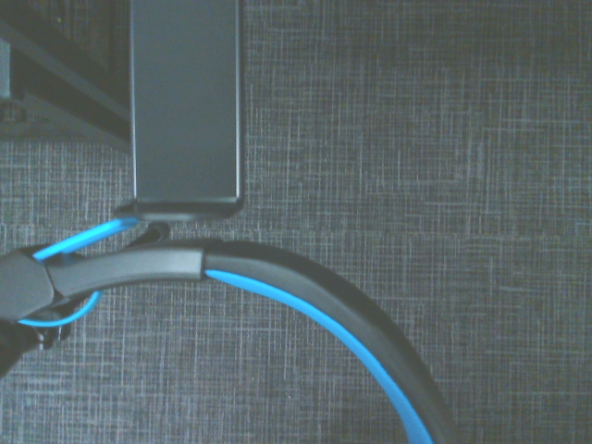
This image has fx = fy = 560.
is the camera less than 30 centimeters away from the flat black hook at (185, 102)
Reply YES or NO.
Answer:
YES
Distance of the point at (524, 356) from the lens?
Answer:
Maybe 82.7 centimeters.
Can you tell how far the point at (355, 167) is from the camera?
Answer:
83.8 centimeters.
What depth does the camera see the point at (464, 41) at?
Answer:
Looks like 83.6 centimeters.
